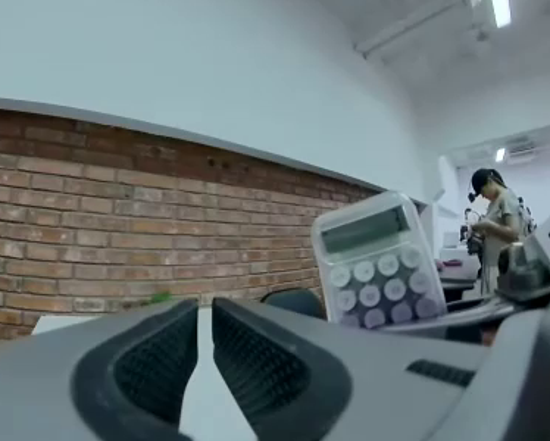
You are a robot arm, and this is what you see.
**Question:** Has the surface at (363, 131) got more than 320cm of space between it and the camera? Yes or no?
**Answer:** No

**Question:** From the camera, how far is the calculator at (377, 259)?
**Answer:** Around 18.3cm

**Question:** what's the real distance the calculator at (377, 259) to the surface at (99, 65)
**Answer:** Around 82.8cm

**Question:** Straight-line distance, the surface at (290, 288) to the surface at (227, 268)?
**Answer:** Around 41.5cm

**Question:** Which of the surface at (227, 268) and the surface at (118, 265) is the camera farther from?
**Answer:** The surface at (227, 268)

